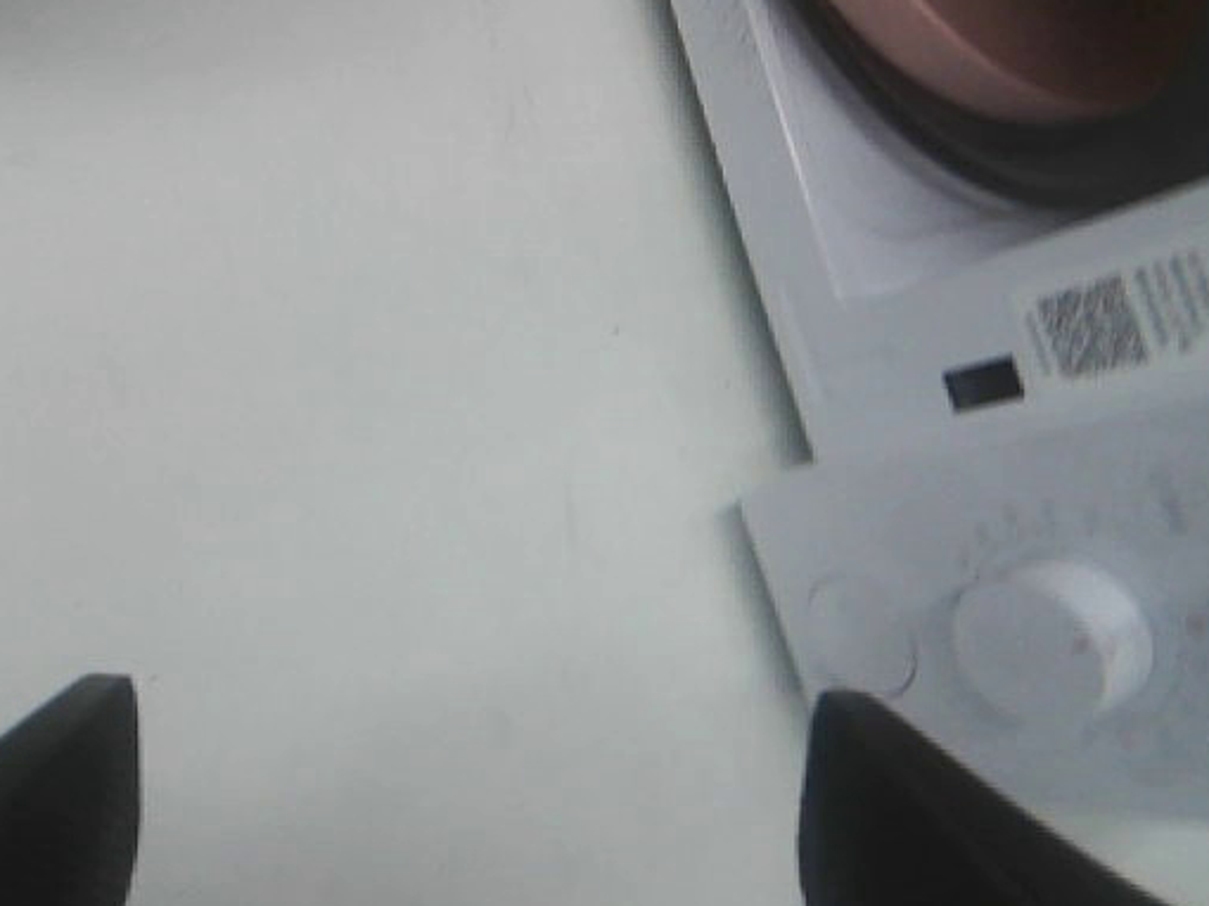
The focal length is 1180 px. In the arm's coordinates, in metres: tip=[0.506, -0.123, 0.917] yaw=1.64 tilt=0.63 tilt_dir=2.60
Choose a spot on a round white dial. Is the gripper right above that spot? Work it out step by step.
Round white dial: pixel (1048, 639)
Spot straight below the gripper: (182, 686)
Error right in the picture ≈ 0.175 m
Error up in the picture ≈ 0.012 m
Picture right, in the arm's axes = (cos(yaw), sin(yaw)) = (cos(1.64), sin(1.64)) = (-0.069, 0.998)
Picture up, in the arm's axes = (-sin(yaw), cos(yaw)) = (-0.998, -0.069)
Move = error right × picture right + error up × picture up = 0.175 × (-0.069, 0.998) + 0.012 × (-0.998, -0.069) = (-0.024, 0.174) m
Target = tip + move = (0.506, -0.123) + (-0.024, 0.174) = (0.482, 0.051) m
Length of the move = √((-0.024)² + 0.174²) = 0.176 m
Lined up (within 0.02 m)? 0.176 ≥ 0.02, so no
